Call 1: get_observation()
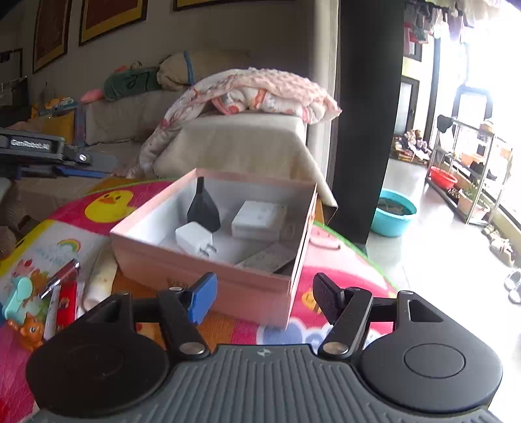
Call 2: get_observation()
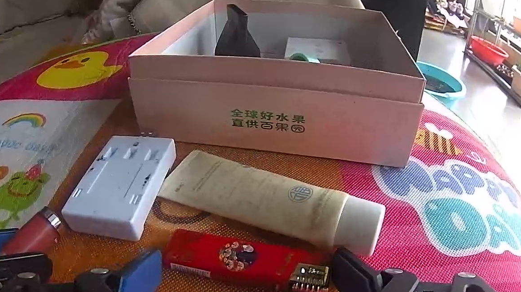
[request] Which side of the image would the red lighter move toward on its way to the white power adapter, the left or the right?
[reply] Left.
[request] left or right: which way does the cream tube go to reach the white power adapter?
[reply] Left.
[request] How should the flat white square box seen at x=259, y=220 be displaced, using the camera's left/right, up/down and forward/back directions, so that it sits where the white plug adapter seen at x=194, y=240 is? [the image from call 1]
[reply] 8.2 centimetres to the left; 2.5 centimetres down; 2.9 centimetres back.
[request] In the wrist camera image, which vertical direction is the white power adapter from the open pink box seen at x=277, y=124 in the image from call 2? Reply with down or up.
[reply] Down.
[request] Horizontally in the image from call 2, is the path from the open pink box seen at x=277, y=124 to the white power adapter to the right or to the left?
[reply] Left.
